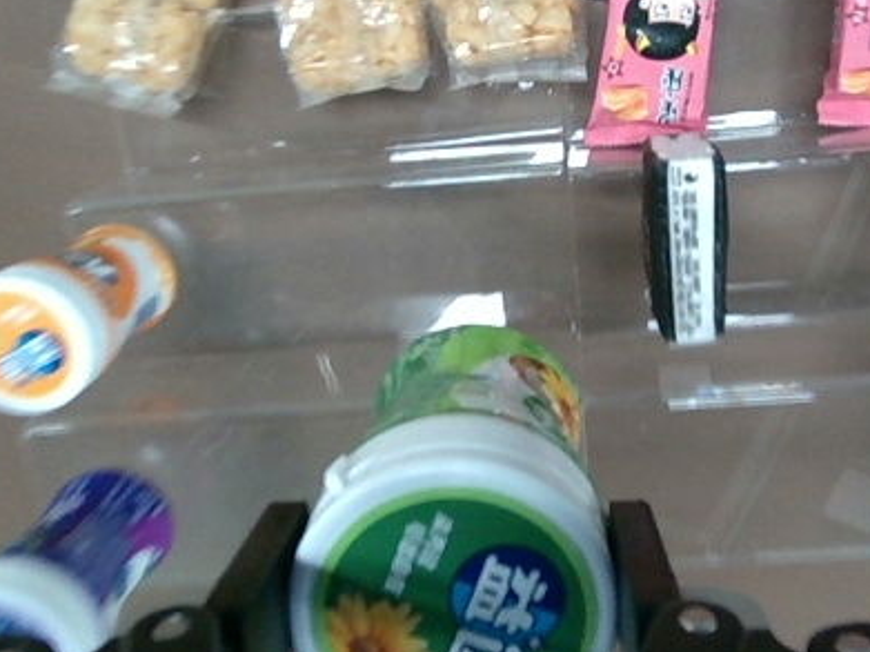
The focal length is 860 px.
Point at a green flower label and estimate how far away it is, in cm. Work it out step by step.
Position in the image: (455, 590)
Endpoints: (320, 634), (593, 593)
Size in the image = sqrt((593 - 320)**2 + (634 - 593)**2) = 276 px
Actual size ~ 4.3 cm
Depth = focal length * actual size / size in the image = 860 * 4.3 / 276 = 13.4 cm
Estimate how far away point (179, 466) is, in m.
0.36
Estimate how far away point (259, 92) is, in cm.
45.6
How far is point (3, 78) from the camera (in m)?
0.46
